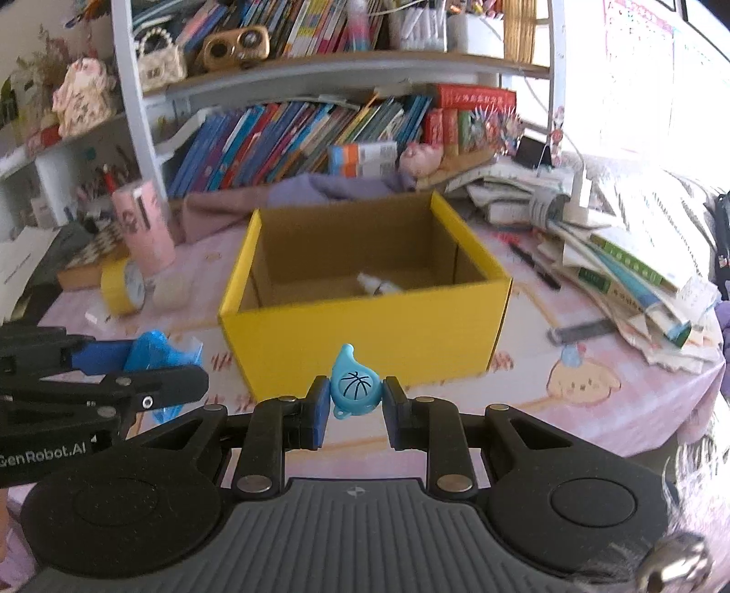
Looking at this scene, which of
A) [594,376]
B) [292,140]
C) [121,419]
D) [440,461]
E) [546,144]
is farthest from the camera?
[292,140]

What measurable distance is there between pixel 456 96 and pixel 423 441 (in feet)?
2.73

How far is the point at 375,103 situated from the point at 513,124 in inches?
13.25

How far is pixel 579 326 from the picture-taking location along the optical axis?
1.216 ft

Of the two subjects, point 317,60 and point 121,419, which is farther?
point 317,60

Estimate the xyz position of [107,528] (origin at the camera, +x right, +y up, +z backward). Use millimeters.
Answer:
(-41, -38, -36)

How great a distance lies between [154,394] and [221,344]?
11.75 inches

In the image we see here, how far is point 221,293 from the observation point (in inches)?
18.90

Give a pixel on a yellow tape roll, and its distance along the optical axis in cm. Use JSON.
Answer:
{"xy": [121, 285], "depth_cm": 40.8}

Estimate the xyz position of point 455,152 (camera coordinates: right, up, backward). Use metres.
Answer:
(0.239, 0.356, -0.720)

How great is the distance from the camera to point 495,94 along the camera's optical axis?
0.68 meters

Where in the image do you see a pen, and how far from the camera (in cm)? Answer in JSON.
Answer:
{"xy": [534, 265], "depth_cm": 47.7}

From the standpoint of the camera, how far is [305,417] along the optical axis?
0.10 meters

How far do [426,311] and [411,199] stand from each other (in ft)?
0.71

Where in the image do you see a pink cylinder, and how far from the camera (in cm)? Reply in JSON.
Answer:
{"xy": [144, 224], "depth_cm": 49.0}

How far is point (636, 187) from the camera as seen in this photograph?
794mm

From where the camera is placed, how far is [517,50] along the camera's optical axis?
0.56 metres

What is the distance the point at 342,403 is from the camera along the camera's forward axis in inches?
5.18

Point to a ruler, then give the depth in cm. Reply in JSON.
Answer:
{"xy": [580, 331], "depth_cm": 36.4}

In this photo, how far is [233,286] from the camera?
0.934 feet

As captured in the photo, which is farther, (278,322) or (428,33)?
(428,33)
